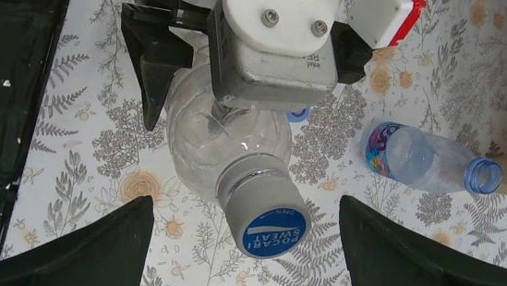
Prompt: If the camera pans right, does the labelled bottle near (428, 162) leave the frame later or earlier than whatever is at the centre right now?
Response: later

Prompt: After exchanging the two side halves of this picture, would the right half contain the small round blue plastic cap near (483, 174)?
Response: no

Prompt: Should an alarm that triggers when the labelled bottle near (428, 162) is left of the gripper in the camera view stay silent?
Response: yes

